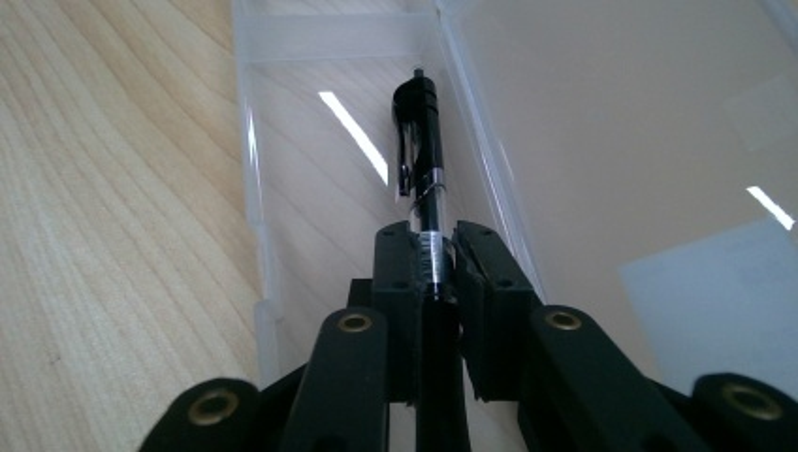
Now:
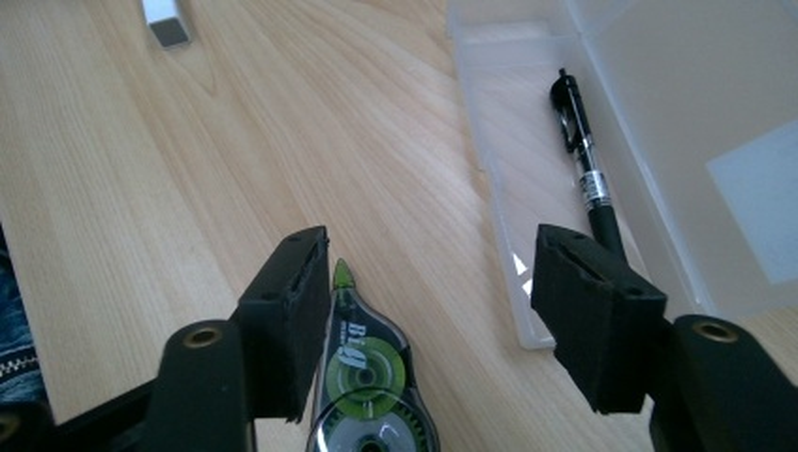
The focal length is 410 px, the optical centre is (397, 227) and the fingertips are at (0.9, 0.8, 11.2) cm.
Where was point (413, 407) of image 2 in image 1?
out of view
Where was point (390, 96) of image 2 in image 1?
[128, 88]
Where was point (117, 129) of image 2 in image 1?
out of view
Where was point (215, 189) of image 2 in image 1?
out of view
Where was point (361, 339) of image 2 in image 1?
out of view
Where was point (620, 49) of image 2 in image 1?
[501, 41]
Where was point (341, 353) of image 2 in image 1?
out of view
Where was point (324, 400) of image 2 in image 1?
out of view
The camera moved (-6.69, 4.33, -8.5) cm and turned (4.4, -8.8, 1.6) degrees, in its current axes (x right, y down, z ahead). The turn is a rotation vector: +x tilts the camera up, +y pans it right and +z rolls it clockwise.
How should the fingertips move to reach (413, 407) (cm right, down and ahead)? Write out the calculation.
Match in image 1: out of view, so can't triangulate
Estimated depth: about 15.4 cm
Right of the camera = (x - centre x) * depth / focal length = (413 - 397) * 15.4 / 410 = 0.6 cm
Down from the camera = (y - centre y) * depth / focal length = (407 - 227) * 15.4 / 410 = 6.8 cm
From the fingertips = (right, down, depth) - fingertips = (0.6, 6.8, 15.4) - (0.9, 0.8, 11.2) = (-0.3, 6.0, 4.2) cm
Between the fingers? no
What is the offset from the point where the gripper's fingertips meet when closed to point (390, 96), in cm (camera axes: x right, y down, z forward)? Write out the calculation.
Match in image 1: (128, 88)
Lens distortion: small
With the camera's turn undone = (128, 88) rotated by (-4.4, 8.8, -1.6) degrees = (212, 138)
Disparity in x = 212 - 390 = -178 px
Pixels from centre = 212 - 397 = -185 px
Depth = (focal length * move right - pixels from centre * move ahead) / disparity = (410 * (-6.69) - (-185) * (-8.5)) / (-178) = (-2742.9 - 1572.5) / (-178) = -4315.4 / (-178) = 24.2 cm
Right of the camera = (x - centre x) * depth / focal length = (390 - 397) * 24.2 / 410 = -0.4 cm
Down from the camera = (y - centre y) * depth / focal length = (96 - 227) * 24.2 / 410 = -7.7 cm
From the fingertips = (right, down, depth) - fingertips = (-0.4, -7.7, 24.2) - (0.9, 0.8, 11.2) = (-1.3, -8.5, 13.0) cm
Between the fingers? no
